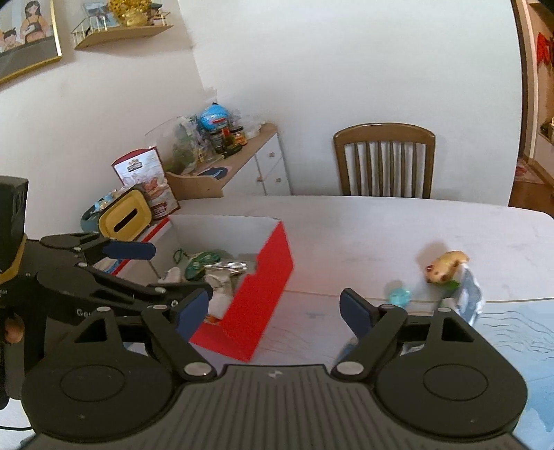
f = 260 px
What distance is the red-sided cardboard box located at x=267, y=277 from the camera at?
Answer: 386 millimeters.
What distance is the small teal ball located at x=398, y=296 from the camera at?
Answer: 349 millimeters.
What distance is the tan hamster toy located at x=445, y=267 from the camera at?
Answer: 339 millimeters.
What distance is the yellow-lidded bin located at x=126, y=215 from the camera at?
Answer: 655 millimeters.
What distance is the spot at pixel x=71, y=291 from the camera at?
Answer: 109 millimeters.
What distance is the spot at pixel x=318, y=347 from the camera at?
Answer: 341 millimeters.
